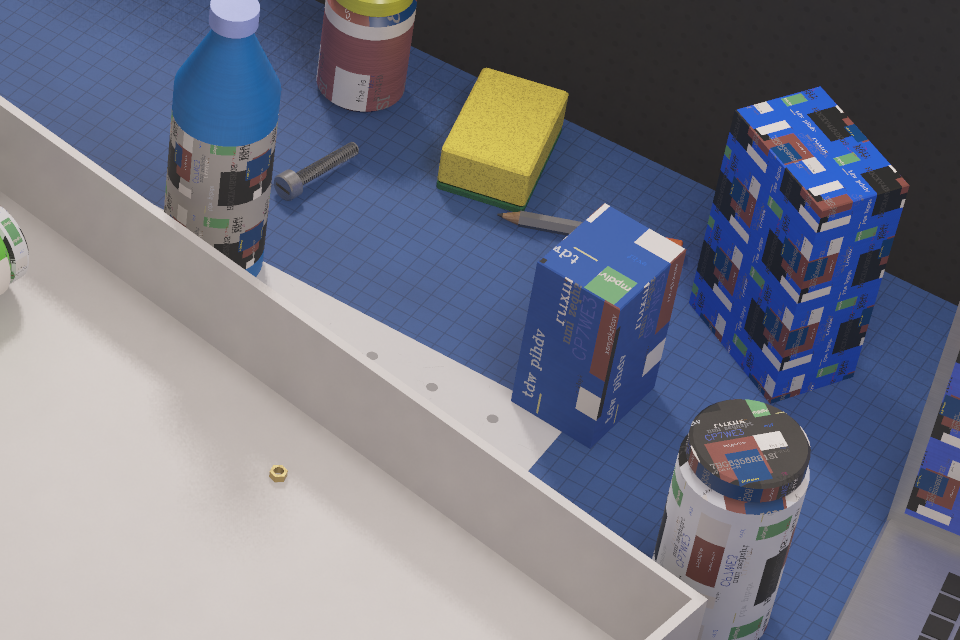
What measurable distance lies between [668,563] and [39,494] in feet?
1.23

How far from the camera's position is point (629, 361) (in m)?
1.95

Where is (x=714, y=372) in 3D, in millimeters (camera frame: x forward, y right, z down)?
(2031, 150, 34)

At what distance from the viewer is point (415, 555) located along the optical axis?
1.88 m

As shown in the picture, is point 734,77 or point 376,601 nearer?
point 376,601

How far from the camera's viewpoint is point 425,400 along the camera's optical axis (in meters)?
1.87

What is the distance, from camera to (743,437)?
1782 mm

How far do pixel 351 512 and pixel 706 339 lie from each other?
28.8cm

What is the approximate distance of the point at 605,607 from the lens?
6.056 ft

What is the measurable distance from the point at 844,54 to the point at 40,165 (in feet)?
1.81

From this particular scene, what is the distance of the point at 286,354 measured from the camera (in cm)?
193.7

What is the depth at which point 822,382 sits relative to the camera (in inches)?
79.88

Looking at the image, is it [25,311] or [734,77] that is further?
[734,77]

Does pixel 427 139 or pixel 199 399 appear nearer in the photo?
pixel 199 399

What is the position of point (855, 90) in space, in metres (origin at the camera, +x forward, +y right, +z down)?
(2.175, 0.257, -0.157)

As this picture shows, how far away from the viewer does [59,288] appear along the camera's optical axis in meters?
2.01

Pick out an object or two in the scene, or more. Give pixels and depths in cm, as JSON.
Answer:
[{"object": "bottle", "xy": [225, 136], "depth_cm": 193.4}, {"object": "jar", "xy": [735, 512], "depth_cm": 176.8}]

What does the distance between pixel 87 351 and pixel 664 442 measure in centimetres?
36.3
